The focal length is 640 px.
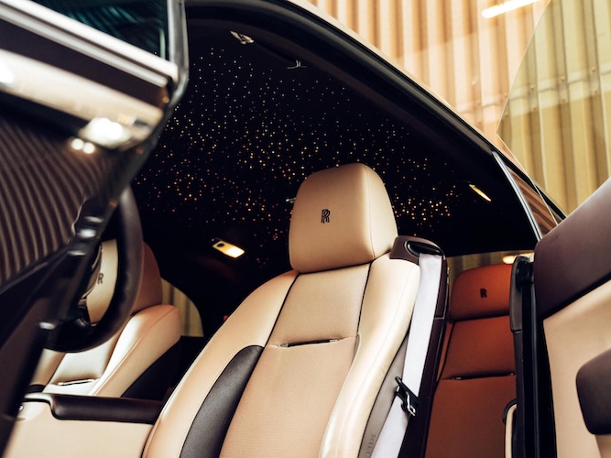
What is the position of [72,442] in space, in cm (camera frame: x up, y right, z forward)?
(-52, -57, 156)

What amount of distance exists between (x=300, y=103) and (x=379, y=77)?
32 centimetres

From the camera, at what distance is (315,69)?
1508 mm

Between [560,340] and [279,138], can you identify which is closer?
[560,340]

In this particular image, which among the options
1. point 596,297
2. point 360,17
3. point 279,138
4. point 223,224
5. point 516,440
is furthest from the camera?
point 360,17

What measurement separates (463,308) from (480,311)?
0.08 meters

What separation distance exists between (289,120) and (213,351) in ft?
2.30

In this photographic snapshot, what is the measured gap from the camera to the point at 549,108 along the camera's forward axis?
1.43 m

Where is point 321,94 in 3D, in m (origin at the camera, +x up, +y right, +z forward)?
(0.36, 0.04, 1.68)

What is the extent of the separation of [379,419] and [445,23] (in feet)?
8.49

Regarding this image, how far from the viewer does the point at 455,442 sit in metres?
2.31

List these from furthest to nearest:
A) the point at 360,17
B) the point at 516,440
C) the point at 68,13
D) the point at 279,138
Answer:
the point at 360,17 → the point at 279,138 → the point at 516,440 → the point at 68,13

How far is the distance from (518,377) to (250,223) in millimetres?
1470

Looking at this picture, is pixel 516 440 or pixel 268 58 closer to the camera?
pixel 516 440

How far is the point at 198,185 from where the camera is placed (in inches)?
90.7

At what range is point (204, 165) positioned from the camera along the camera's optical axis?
85.5 inches

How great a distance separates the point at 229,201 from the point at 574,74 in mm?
1341

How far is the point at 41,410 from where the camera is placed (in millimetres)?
1551

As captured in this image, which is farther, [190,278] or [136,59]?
[190,278]

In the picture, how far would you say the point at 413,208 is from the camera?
89.3 inches

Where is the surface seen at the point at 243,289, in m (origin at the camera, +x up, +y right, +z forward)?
(-0.27, -0.28, 2.86)

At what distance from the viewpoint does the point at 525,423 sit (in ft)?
3.86

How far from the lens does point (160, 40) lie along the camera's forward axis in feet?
2.33
